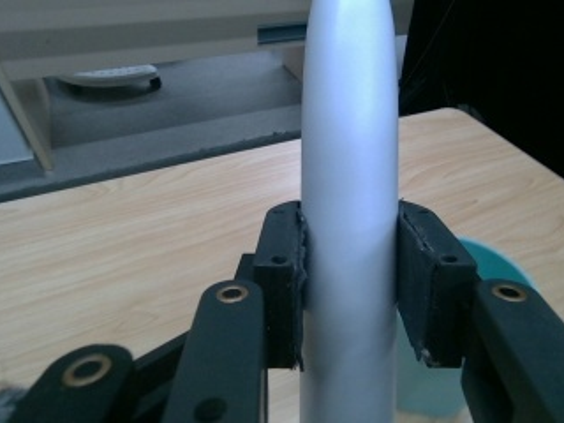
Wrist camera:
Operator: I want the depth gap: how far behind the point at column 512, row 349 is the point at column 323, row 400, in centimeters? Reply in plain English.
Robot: Estimated 3.9 cm.
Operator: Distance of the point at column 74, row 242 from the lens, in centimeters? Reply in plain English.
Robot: It's roughly 36.2 cm from the lens.
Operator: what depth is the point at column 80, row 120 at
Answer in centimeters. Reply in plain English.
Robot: Roughly 160.8 cm from the viewpoint.
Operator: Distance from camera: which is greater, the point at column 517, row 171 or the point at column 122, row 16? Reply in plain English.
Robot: Looks like the point at column 122, row 16.
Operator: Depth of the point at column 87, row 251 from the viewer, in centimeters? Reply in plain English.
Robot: It's roughly 35.5 cm from the lens.
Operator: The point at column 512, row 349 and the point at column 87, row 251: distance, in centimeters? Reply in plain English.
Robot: approx 36.6 cm
